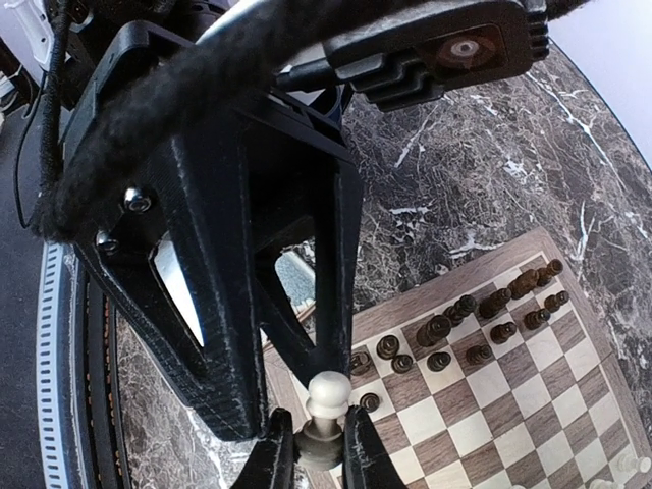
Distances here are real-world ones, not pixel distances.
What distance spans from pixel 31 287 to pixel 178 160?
17.34 inches

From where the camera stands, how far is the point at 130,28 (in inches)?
2.69

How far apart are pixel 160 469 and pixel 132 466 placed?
0.104 ft

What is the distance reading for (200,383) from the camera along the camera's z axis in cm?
7.6

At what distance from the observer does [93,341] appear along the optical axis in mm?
310

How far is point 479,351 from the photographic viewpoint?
0.232 metres

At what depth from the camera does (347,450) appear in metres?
0.071

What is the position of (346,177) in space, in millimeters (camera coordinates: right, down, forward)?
(11, -24, 122)

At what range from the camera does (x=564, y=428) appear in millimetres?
212

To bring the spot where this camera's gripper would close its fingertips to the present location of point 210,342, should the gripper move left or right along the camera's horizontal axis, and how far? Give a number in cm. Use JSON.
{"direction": "left", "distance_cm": 2.3}

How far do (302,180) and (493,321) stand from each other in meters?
0.221

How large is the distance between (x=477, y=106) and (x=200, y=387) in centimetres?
44.2

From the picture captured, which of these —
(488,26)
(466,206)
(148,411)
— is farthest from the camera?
(466,206)

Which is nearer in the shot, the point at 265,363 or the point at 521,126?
the point at 265,363

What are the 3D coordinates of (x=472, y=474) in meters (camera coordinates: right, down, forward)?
(0.120, 0.177, 0.211)

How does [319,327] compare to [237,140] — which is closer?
[237,140]

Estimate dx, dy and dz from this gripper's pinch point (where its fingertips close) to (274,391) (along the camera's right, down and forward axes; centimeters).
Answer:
(-3.3, 6.3, 16.4)

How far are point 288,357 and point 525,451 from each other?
23.5cm

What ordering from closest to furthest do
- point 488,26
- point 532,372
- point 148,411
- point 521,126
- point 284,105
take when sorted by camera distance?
point 488,26 → point 284,105 → point 532,372 → point 148,411 → point 521,126

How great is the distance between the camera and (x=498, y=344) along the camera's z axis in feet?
0.826

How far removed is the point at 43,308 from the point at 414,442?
421 mm

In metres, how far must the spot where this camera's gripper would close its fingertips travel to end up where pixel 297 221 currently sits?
0.069

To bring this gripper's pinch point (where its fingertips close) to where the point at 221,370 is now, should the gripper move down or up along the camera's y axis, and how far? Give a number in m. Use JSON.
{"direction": "up", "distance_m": 0.025}

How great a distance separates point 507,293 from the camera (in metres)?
0.229

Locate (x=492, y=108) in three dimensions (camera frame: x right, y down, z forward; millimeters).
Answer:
(225, -175, 385)

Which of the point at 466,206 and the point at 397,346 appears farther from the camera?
the point at 466,206

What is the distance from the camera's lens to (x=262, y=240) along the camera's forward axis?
13.3cm
